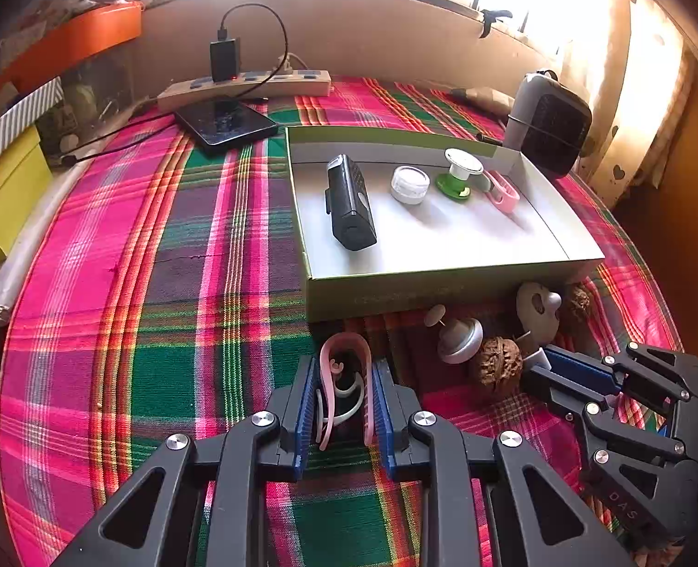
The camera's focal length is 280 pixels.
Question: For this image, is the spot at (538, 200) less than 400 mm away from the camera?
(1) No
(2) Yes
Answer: 2

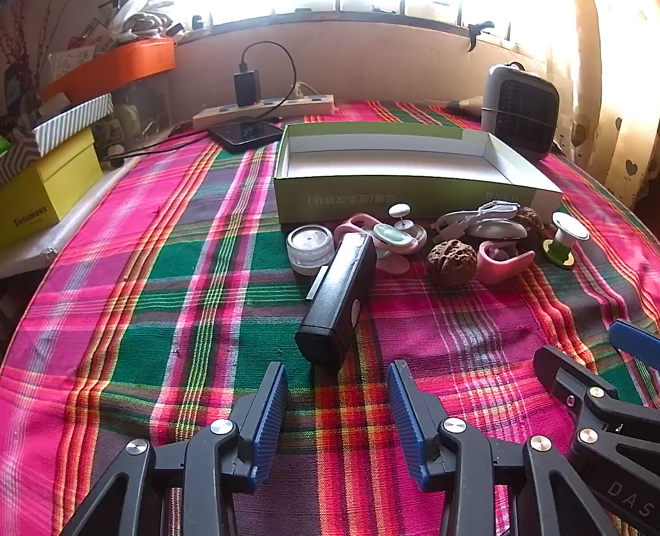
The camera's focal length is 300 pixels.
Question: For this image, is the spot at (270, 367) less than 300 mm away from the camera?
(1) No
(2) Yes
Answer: 2

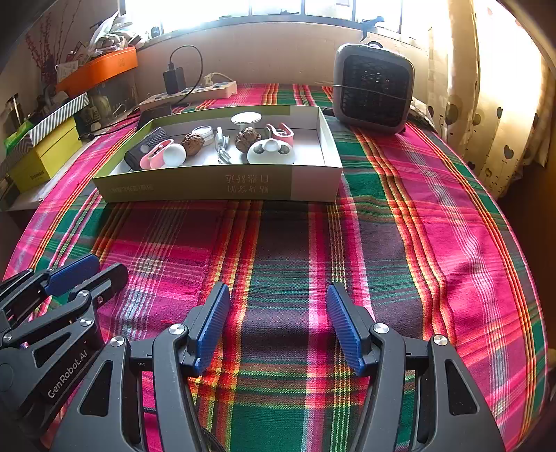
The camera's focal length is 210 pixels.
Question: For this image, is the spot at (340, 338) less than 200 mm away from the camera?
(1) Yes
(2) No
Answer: 1

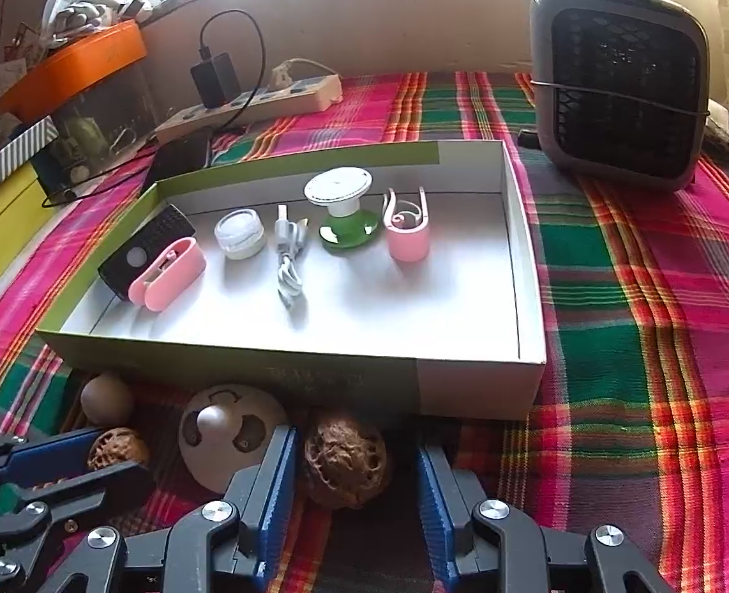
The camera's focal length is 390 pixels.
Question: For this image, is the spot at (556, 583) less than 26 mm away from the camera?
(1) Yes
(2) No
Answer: 2

